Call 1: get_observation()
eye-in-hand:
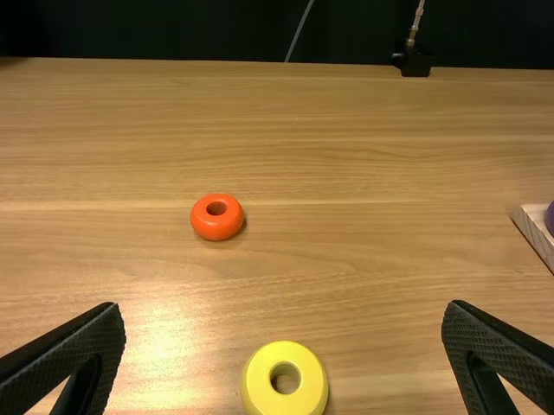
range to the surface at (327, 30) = 56.9 centimeters
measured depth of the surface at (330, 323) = 22.6 centimeters
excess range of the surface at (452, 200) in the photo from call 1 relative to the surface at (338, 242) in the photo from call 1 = 4.8 centimeters
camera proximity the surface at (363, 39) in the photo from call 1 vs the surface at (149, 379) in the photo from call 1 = the surface at (149, 379) in the photo from call 1
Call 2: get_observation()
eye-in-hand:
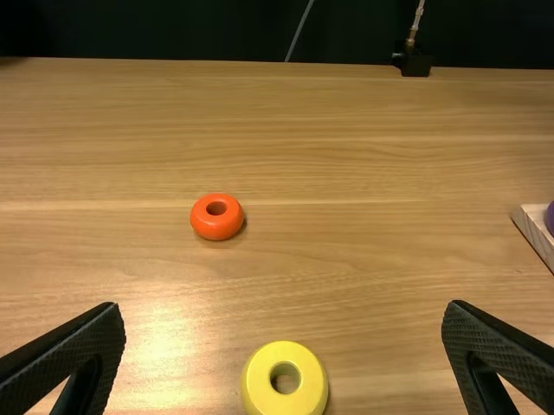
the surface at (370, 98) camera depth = 48.6 centimeters
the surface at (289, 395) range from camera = 17.4 centimeters
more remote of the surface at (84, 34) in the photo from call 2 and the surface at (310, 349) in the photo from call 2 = the surface at (84, 34) in the photo from call 2
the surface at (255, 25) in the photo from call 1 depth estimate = 55.1 centimeters
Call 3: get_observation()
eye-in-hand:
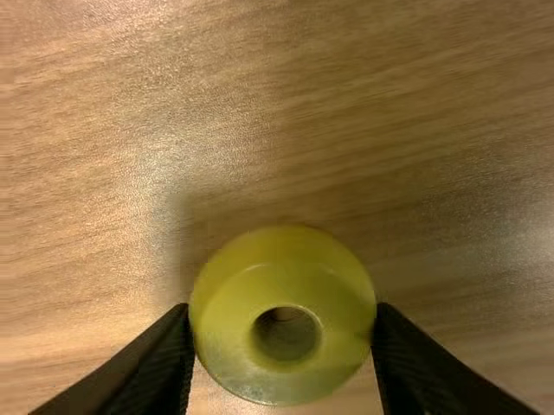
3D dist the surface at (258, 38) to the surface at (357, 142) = 3.5 centimeters
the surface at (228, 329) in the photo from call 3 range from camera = 7.7 centimeters
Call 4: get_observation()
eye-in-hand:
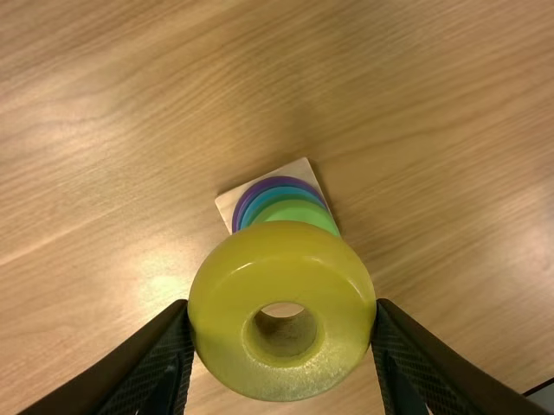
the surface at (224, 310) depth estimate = 7.9 centimeters
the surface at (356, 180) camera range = 30.5 centimeters
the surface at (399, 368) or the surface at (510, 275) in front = the surface at (399, 368)
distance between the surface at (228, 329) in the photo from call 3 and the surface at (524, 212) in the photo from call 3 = 8.7 centimeters
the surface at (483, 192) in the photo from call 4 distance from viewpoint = 32.0 centimeters
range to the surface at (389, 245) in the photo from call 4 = 31.6 centimeters
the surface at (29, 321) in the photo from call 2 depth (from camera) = 21.7 centimeters
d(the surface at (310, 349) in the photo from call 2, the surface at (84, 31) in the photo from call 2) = 59.3 centimeters
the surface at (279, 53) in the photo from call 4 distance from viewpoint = 28.6 centimeters
